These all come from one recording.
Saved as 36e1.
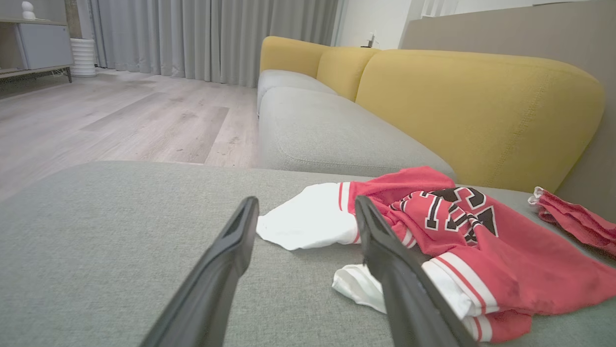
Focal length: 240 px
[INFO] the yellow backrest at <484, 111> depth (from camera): 71.2 cm
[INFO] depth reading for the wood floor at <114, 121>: 147.5 cm
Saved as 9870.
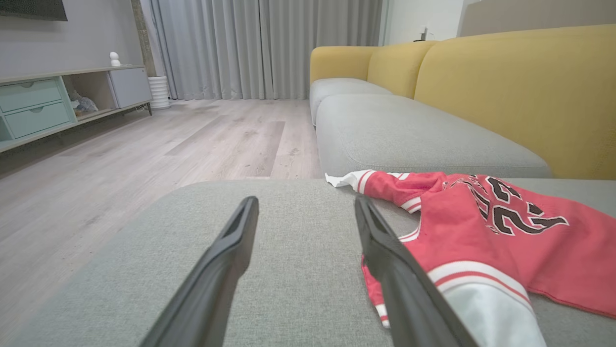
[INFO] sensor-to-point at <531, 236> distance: 24.2 cm
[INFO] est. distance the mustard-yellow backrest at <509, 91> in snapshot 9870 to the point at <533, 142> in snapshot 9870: 21.1 cm
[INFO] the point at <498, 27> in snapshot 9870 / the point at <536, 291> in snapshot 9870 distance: 159.6 cm
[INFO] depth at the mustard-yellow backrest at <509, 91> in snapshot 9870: 81.4 cm
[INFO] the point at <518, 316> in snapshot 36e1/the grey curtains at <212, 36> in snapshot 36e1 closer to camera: The point at <518, 316> in snapshot 36e1
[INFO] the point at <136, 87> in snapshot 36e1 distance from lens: 234.9 cm
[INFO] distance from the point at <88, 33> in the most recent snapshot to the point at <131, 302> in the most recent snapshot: 292.1 cm
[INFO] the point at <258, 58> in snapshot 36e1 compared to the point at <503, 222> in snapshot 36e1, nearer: The point at <503, 222> in snapshot 36e1
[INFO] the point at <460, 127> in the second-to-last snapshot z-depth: 78.5 cm
